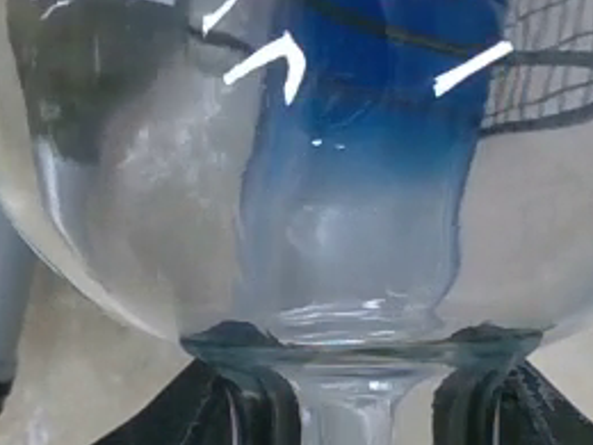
Which object, the spot at pixel [80, 432] or the spot at pixel [539, 402], has more distance to the camera?
=> The spot at pixel [80, 432].
Based on this photo, what's the distance between the spot at pixel [53, 409] and the spot at pixel [283, 304]?
=> 21.6 cm.
What's the depth of the spot at pixel [521, 389] in this frame?
=> 11.8 cm.
What depth does the camera see the spot at pixel [283, 304] at?
=> 11.4 cm.
does the spot at pixel [53, 414] exceed 60 cm in distance from the camera
=> Nope.
Give me the depth of the spot at pixel [461, 439].
=> 11.8 cm.
